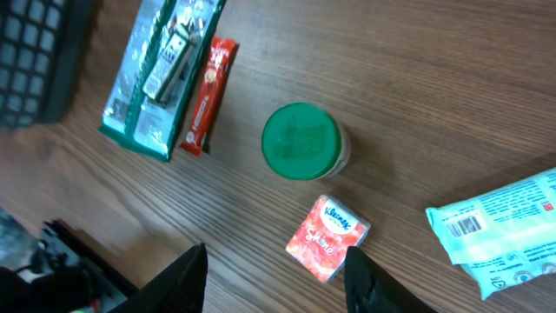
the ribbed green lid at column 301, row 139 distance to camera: 23.3 centimeters
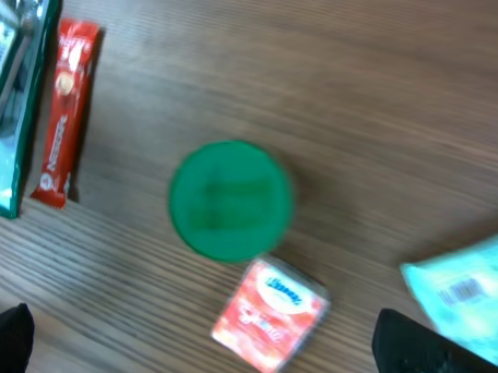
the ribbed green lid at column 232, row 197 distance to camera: 18.6 centimeters
